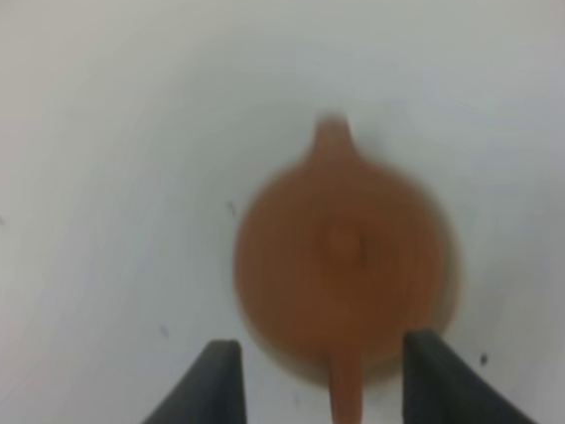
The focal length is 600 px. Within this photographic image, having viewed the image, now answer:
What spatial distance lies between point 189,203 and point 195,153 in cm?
2.5

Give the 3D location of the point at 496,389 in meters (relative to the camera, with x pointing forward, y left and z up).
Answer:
(0.267, -0.095, -0.078)

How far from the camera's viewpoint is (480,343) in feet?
0.889

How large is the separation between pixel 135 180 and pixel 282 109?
81 mm

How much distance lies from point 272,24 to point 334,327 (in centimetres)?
15.5

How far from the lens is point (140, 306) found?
0.288m

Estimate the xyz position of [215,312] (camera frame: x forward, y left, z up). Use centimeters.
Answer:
(28.5, 3.1, -4.7)

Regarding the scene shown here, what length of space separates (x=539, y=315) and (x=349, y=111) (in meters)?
0.130

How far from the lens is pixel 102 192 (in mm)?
301

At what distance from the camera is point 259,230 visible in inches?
11.14

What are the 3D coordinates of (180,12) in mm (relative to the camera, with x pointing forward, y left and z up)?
(315, 53, 103)

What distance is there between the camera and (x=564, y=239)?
277 millimetres

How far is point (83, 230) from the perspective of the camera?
29.8 cm

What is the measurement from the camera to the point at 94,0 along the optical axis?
321mm

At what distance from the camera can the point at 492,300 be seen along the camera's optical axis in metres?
0.274

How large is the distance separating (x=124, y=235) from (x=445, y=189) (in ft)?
0.510

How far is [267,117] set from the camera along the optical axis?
0.989 ft

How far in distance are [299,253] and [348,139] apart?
0.205ft
